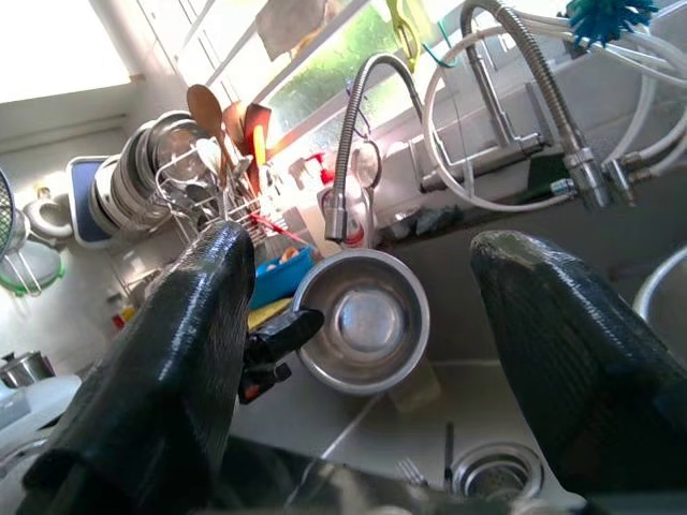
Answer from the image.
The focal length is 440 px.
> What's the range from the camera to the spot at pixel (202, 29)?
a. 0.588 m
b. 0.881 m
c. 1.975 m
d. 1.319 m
b
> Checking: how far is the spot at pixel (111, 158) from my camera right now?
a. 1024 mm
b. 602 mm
a
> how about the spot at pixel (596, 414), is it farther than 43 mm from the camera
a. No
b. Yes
b
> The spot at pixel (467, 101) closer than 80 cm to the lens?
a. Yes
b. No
a
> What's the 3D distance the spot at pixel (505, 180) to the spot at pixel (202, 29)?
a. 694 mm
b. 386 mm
a
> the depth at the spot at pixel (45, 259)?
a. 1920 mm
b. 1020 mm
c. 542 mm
b
